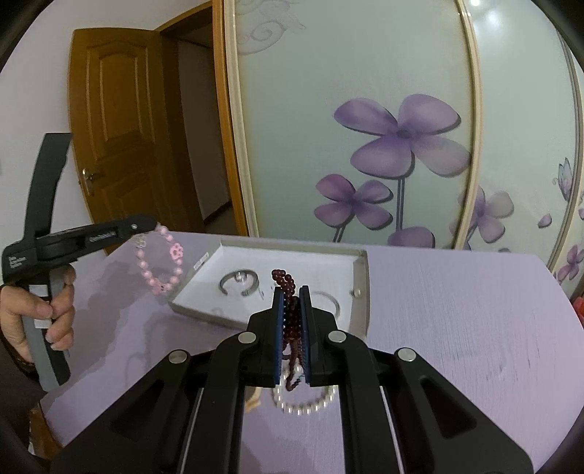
which is deeper the surface at (229, 63) or the surface at (130, 210)
Use a full sentence.
=> Depth comparison of the surface at (229, 63) and the surface at (130, 210): the farther is the surface at (130, 210).
In three-dimensional space, how far apart are the surface at (130, 210) and the surface at (151, 72), in centimetres? Use a full sentence.
=> From the surface at (130, 210) to the surface at (151, 72) it is 105.7 centimeters.
How far does the camera sit from the surface at (380, 297), in centimetres? Tell me briefly.
=> The surface at (380, 297) sits 31.7 centimeters from the camera.
Depth to the surface at (151, 72), please. [centimetres] Use a full sentence.
=> The surface at (151, 72) has a depth from the camera of 108.6 centimeters.
Depth difference? the surface at (168, 104) vs. the surface at (364, 162). [centimetres] Use a full sentence.
=> Relative to the camera, the surface at (168, 104) is deeper than the surface at (364, 162) by 69.5 centimeters.
